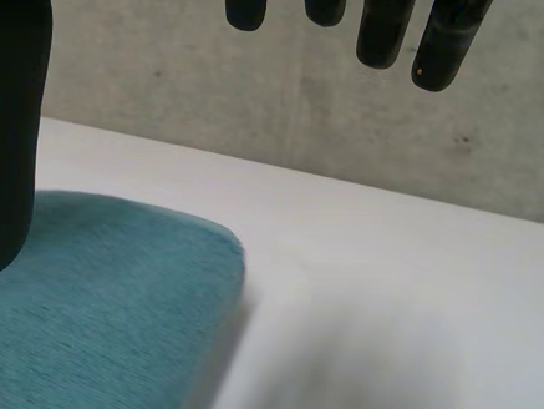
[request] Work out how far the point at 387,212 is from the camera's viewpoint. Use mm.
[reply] 560 millimetres
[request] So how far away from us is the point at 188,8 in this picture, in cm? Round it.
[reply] 65 centimetres
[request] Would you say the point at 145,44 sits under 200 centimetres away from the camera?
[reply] yep
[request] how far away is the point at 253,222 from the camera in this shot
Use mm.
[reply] 508 millimetres
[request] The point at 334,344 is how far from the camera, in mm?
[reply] 344 millimetres
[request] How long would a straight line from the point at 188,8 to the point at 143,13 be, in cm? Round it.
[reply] 7 centimetres
